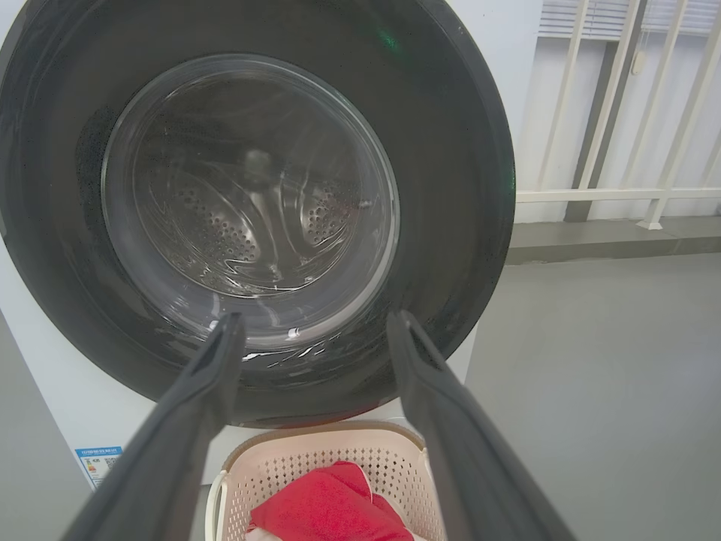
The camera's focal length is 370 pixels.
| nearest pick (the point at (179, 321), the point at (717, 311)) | The point at (179, 321). |
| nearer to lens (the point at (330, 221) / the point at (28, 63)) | The point at (28, 63). |
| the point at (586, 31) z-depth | 1231 mm. |
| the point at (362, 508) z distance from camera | 446 mm. |
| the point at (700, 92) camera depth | 1308 mm. |
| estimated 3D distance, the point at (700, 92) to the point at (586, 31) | 464 mm. |
